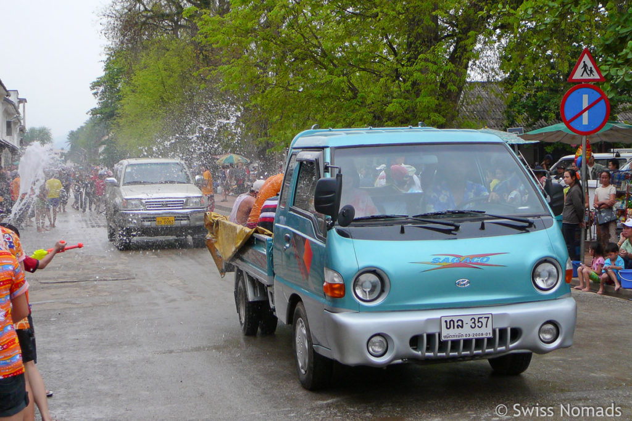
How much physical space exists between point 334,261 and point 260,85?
1401 centimetres

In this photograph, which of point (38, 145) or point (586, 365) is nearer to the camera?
point (586, 365)

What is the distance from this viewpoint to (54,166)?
43.7 meters

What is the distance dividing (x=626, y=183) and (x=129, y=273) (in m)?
9.02

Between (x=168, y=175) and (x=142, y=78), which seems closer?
(x=168, y=175)

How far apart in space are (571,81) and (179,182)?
34.6 ft

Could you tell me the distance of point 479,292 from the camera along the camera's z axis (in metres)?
5.16

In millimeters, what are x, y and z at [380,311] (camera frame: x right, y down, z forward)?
(433, 680, 5086)

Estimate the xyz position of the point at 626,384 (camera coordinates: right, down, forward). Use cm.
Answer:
(239, 134, 584)

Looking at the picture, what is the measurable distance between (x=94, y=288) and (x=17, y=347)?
8.06m

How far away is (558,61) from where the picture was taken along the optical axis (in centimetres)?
1741

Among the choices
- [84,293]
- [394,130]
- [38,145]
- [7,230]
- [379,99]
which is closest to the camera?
[7,230]

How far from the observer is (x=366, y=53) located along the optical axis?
57.2 ft

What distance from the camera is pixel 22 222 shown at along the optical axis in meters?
25.8

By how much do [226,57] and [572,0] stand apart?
35.9 feet

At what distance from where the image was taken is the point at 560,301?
17.5 ft

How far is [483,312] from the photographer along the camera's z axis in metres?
5.12

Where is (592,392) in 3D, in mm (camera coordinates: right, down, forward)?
(2045, 1353, 5609)

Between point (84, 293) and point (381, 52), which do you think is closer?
point (84, 293)

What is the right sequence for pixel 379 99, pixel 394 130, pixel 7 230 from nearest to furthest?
pixel 7 230 < pixel 394 130 < pixel 379 99

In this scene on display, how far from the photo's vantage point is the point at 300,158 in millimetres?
6453

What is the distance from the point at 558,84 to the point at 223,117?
51.9 ft

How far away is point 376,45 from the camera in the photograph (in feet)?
57.2
